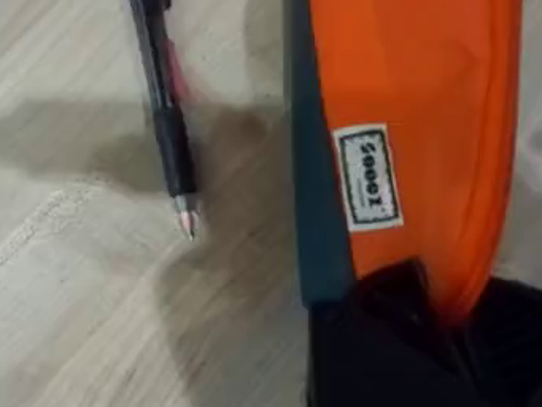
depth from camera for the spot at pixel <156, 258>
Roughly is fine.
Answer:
about 23 centimetres
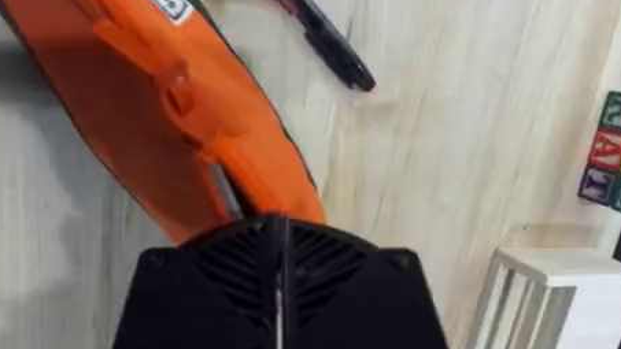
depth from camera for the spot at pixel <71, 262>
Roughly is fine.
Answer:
about 28 centimetres
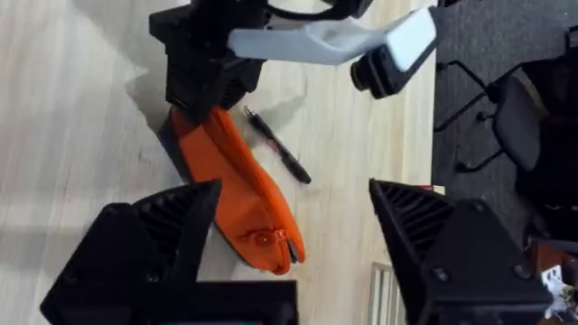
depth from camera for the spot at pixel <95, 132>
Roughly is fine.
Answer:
about 35 centimetres
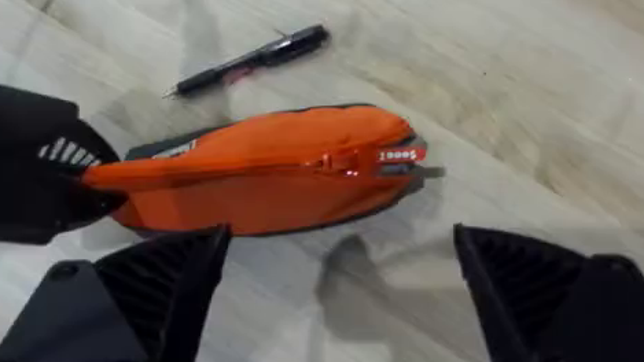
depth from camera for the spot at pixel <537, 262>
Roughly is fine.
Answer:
about 15 centimetres
